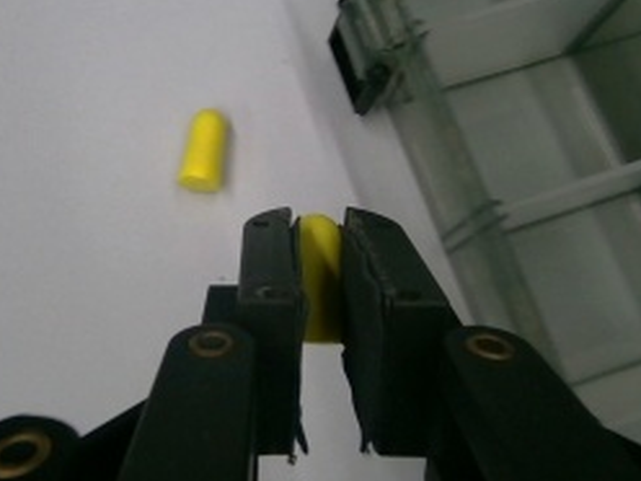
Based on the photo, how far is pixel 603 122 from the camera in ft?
0.596

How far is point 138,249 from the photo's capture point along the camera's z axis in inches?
6.42

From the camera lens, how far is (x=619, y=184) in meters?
0.154

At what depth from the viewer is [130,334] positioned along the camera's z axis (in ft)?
0.517

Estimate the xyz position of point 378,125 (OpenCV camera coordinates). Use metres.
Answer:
(0.018, -0.036, 0.178)

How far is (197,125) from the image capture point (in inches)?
6.45

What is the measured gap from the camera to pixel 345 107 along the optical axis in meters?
0.179

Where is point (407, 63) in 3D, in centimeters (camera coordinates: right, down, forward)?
(2.2, -4.5, 14.3)

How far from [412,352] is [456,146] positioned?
7.4 centimetres

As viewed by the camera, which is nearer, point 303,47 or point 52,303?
point 52,303

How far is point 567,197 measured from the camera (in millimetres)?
146

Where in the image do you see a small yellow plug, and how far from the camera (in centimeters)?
(321, 272), 9.1 centimeters

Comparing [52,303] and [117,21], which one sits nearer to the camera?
[52,303]

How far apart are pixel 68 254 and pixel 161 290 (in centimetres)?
3.0

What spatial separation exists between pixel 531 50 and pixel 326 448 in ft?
0.428

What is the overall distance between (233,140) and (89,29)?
0.064 metres

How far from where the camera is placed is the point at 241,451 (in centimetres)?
5.2

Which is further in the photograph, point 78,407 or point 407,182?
point 407,182
